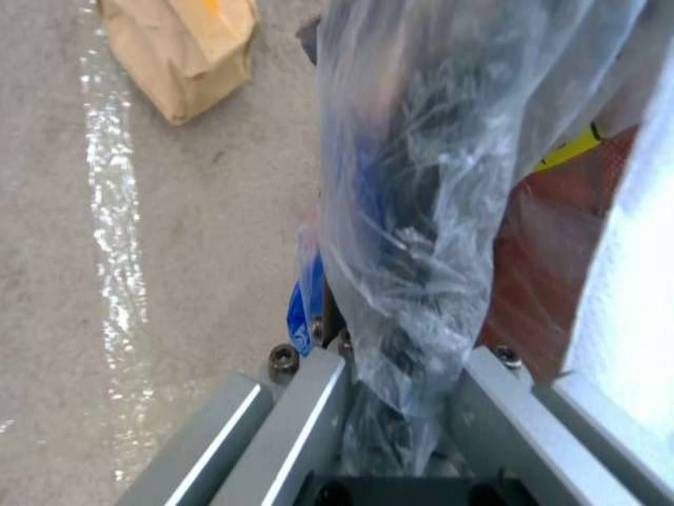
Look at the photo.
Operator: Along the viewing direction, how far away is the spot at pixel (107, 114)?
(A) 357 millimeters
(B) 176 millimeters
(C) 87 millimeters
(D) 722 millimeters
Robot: (A) 357 millimeters
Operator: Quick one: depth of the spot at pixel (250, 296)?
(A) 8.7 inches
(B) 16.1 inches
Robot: (B) 16.1 inches
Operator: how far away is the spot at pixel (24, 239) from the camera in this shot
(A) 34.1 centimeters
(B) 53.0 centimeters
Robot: (A) 34.1 centimeters
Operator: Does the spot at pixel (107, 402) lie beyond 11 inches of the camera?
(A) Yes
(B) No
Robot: (A) Yes
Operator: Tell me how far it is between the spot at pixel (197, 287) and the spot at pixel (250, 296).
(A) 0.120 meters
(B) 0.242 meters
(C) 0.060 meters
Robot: (C) 0.060 meters
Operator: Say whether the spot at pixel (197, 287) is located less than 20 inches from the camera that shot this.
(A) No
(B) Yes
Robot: (B) Yes
